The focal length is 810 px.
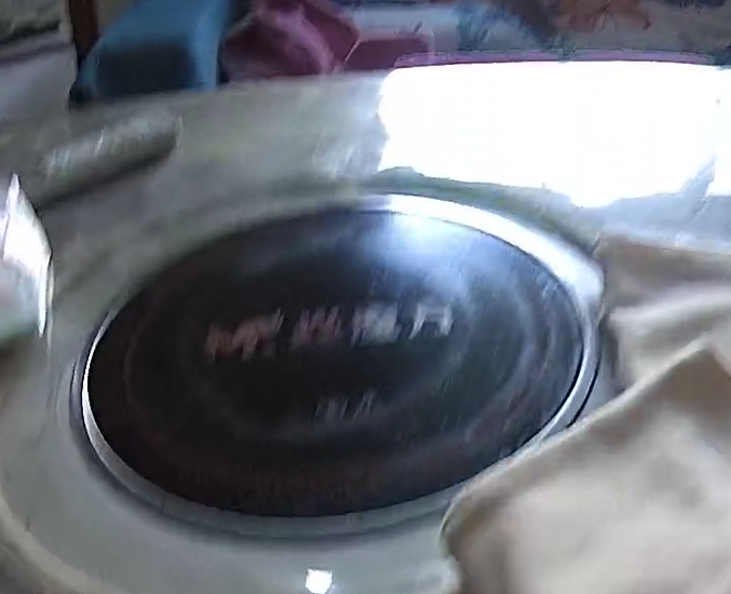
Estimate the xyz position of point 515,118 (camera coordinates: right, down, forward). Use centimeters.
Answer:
(10.2, -12.9, 56.0)

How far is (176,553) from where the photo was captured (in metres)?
0.270

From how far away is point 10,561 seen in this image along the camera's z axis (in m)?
0.270

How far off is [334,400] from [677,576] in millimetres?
162

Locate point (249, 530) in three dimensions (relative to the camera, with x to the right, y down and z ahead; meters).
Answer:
(-0.043, 0.081, 0.276)

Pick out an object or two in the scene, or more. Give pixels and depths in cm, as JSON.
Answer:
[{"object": "round black inset hob", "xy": [337, 376], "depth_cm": 34.2}]

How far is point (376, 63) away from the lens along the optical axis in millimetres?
1494

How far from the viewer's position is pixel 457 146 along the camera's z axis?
0.524 m

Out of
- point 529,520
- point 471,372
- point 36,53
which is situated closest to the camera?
point 529,520

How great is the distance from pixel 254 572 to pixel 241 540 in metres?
0.016

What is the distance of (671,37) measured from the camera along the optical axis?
5.842 ft

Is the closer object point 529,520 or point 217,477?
point 529,520

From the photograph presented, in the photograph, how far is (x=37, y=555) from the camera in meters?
0.272

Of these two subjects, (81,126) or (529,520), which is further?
(81,126)

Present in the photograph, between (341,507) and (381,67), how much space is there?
130.9 cm

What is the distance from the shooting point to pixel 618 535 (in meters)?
0.230

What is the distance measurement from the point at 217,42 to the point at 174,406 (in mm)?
1301

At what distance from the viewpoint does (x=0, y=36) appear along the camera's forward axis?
12.670 feet
